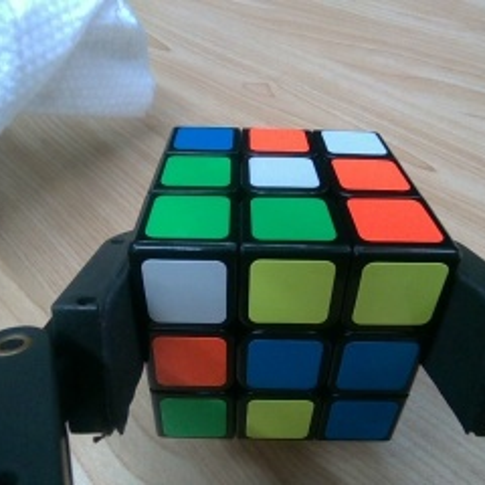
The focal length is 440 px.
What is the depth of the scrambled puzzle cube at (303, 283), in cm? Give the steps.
Actual span ≈ 5.1 cm
Opposite edges: (131, 281), (449, 285)
Span in the image = √((449 - 131)² + (285 - 281)²) = 318 px
Distance from the camera = focal length · actual span / span in the image = 440 · 5.1 / 318 = 7.1 cm
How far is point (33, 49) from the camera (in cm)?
14.0
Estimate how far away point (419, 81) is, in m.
0.234
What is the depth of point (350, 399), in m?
0.087
